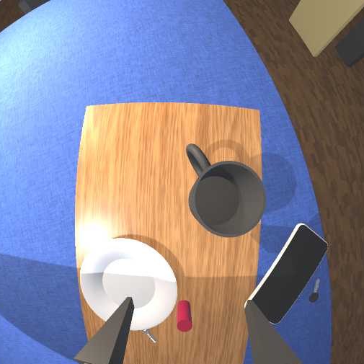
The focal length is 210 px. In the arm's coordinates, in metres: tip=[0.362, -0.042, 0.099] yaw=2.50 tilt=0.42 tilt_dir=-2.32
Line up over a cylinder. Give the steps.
Cylinder: pixel (184, 316)
Going straight down, the gripper lands at: (185, 252)
Gap right in the image ≈ -0.002 m
Gap up in the image ≈ -0.075 m
Image right, in the arm's axes = (cos(yaw), sin(yaw)) = (cos(2.50), sin(2.50)) = (-0.801, 0.598)
Image up, in the arm's axes = (-sin(yaw), cos(yaw)) = (-0.598, -0.801)
Move = gap right × image right + gap up × image up = -0.002 × (-0.801, 0.598) + (-0.075) × (-0.598, -0.801) = (0.046, 0.059) m
Goal = tip + move = (0.362, -0.042) + (0.046, 0.059) = (0.408, 0.017) m
Distance to move = √(0.046² + 0.059²) = 0.075 m
Lined up before moving (within 0.02 m)? 0.075 ≥ 0.02, so no
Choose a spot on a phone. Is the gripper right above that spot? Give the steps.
Phone: pixel (289, 273)
Going straight down, the gripper lands at: (185, 252)
Gap right in the image ≈ 0.158 m
Gap up in the image ≈ -0.037 m
Image right, in the arm's axes = (cos(yaw), sin(yaw)) = (cos(2.50), sin(2.50)) = (-0.801, 0.598)
Image up, in the arm's axes = (-sin(yaw), cos(yaw)) = (-0.598, -0.801)
Move = gap right × image right + gap up × image up = 0.158 × (-0.801, 0.598) + (-0.037) × (-0.598, -0.801) = (-0.104, 0.124) m
Goal = tip + move = (0.362, -0.042) + (-0.104, 0.124) = (0.258, 0.082) m
Distance to move = √((-0.104)² + 0.124²) = 0.162 m
Lined up (within 0.02 m)? 0.162 ≥ 0.02, so no
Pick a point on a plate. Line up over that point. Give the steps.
Plate: pixel (128, 277)
Going straight down, the gripper lands at: (185, 252)
Gap right in the image ≈ -0.080 m
Gap up in the image ≈ -0.041 m
Image right, in the arm's axes = (cos(yaw), sin(yaw)) = (cos(2.50), sin(2.50)) = (-0.801, 0.598)
Image up, in the arm's axes = (-sin(yaw), cos(yaw)) = (-0.598, -0.801)
Move = gap right × image right + gap up × image up = -0.080 × (-0.801, 0.598) + (-0.041) × (-0.598, -0.801) = (0.089, -0.015) m
Goal = tip + move = (0.362, -0.042) + (0.089, -0.015) = (0.451, -0.057) m
Distance to move = √(0.089² + (-0.015)²) = 0.090 m
Lined up before moving (within 0.02 m)? 0.090 ≥ 0.02, so no
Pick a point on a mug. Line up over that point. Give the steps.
Mug: pixel (225, 195)
Going straight down, the gripper lands at: (185, 252)
Gap right in the image ≈ 0.052 m
Gap up in the image ≈ 0.079 m
Image right, in the arm's axes = (cos(yaw), sin(yaw)) = (cos(2.50), sin(2.50)) = (-0.801, 0.598)
Image up, in the arm's axes = (-sin(yaw), cos(yaw)) = (-0.598, -0.801)
Move = gap right × image right + gap up × image up = 0.052 × (-0.801, 0.598) + 0.079 × (-0.598, -0.801) = (-0.089, -0.032) m
Goal = tip + move = (0.362, -0.042) + (-0.089, -0.032) = (0.273, -0.074) m
Distance to move = √((-0.089)² + (-0.032)²) = 0.095 m
Lined up before moving (within 0.02 m)? 0.095 ≥ 0.02, so no
